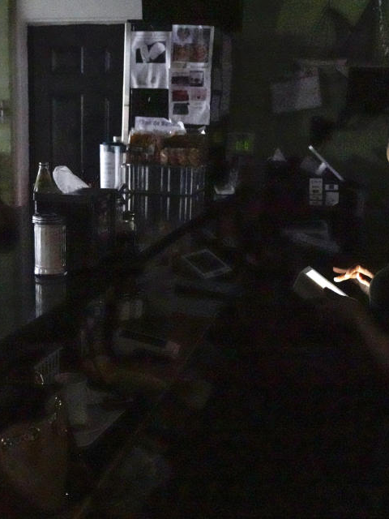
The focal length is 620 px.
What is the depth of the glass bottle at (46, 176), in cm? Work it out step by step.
Edge pixels: (46, 162), (46, 193)
Actual size parallel to the image plane ≈ 8.6 cm
Apparent size = 193 - 162 = 31 px
Depth = focal length * actual size / apparent size = 620 * 8.6 / 31 = 172.0 cm
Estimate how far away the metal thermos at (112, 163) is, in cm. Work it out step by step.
Edge pixels: (116, 136), (116, 189)
Actual size parallel to the image plane ≈ 20.8 cm
Apparent size = 189 - 136 = 53 px
Depth = focal length * actual size / apparent size = 620 * 20.8 / 53 = 243.3 cm
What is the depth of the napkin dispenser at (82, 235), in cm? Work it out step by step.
Edge pixels: (34, 210), (117, 210)
Actual size parallel to the image plane ≈ 18.3 cm
Apparent size = 117 - 34 = 83 px
Depth = focal length * actual size / apparent size = 620 * 18.3 / 83 = 136.7 cm
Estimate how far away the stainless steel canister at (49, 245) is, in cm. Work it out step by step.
Edge pixels: (48, 214), (50, 276)
Actual size parallel to the image plane ≈ 12.9 cm
Apparent size = sqrt((50 - 48)^2 + (276 - 214)^2) = 62 px
Depth = focal length * actual size / apparent size = 620 * 12.9 / 62 = 129.0 cm
